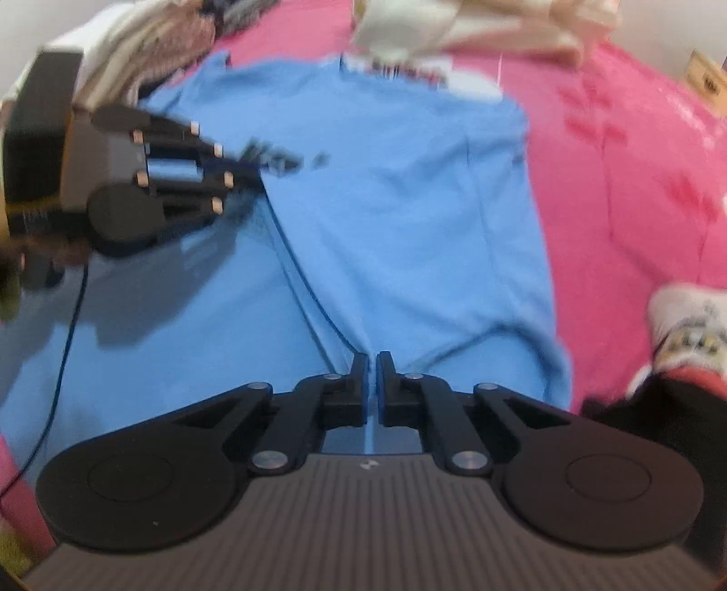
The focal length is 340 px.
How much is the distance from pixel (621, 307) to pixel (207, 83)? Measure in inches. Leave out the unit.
19.5
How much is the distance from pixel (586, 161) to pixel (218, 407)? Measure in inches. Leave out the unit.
15.4
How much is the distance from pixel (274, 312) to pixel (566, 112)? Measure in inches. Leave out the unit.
16.9
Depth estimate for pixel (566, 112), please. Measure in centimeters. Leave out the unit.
34.1
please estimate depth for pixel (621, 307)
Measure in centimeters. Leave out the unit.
21.2
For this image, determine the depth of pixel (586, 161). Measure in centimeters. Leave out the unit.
29.2
